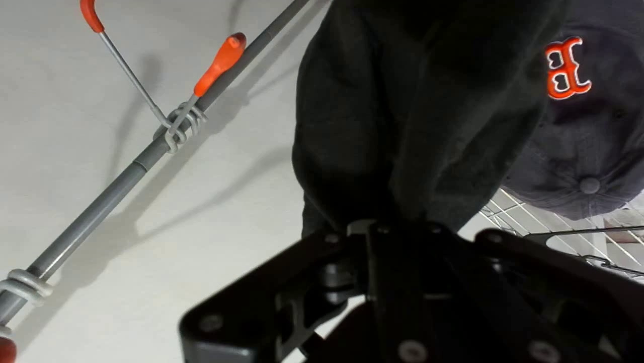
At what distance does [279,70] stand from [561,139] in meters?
0.840

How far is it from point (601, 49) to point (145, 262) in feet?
2.333

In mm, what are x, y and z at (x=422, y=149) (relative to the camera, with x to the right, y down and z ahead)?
(38, -13, 142)

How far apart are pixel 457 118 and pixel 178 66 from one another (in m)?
0.925

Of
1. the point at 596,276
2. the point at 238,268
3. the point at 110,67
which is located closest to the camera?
the point at 596,276

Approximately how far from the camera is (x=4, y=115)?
0.713m

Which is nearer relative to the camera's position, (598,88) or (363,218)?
(363,218)

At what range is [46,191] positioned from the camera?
67.5cm

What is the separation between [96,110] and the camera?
788 millimetres

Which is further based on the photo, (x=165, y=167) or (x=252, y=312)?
(x=165, y=167)

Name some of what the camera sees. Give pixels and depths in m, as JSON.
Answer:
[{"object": "black cap", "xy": [590, 144], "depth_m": 0.314}]

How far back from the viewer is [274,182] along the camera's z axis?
33.61 inches

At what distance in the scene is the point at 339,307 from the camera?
0.408ft

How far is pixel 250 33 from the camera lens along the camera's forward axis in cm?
108.0

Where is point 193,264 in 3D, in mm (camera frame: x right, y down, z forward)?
(-248, 156, 700)

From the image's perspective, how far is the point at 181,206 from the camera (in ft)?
2.446

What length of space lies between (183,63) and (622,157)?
912 mm

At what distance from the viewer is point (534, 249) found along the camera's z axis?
0.115 metres
